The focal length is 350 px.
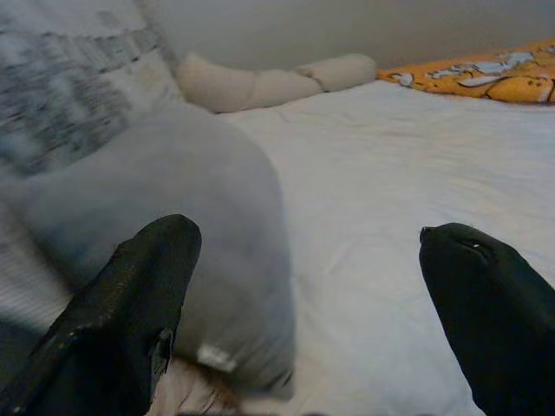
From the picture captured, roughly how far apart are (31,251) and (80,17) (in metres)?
0.495

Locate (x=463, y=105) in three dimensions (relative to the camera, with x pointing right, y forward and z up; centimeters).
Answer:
(48.8, 94.4, 27.2)

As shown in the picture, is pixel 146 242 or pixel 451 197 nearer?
pixel 146 242

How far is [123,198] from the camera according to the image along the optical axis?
0.278 meters

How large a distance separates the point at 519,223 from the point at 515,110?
0.523 m

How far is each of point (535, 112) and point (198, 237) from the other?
0.983 m

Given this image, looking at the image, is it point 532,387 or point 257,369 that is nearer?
point 532,387

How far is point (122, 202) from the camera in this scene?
0.274 metres

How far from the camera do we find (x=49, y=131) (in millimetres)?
339

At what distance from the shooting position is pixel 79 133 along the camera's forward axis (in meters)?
0.381

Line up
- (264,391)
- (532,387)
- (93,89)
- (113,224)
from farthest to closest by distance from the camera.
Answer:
(93,89), (264,391), (113,224), (532,387)

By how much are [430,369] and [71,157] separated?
1.313 feet

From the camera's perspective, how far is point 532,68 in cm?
114.1

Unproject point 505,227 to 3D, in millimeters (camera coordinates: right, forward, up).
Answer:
(298, 470, -27)

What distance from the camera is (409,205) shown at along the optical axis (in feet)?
1.798

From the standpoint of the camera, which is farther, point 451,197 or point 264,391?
point 451,197

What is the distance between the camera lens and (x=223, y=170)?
351 mm

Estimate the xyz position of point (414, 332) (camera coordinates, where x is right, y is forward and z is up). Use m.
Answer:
(0.131, 0.347, -0.123)

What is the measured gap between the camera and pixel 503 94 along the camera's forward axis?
92.5cm

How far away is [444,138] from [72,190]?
74.5 cm

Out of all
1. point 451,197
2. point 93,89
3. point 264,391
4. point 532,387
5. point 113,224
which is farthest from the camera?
point 451,197

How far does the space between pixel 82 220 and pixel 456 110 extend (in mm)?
934

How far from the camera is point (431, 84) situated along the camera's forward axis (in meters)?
1.120
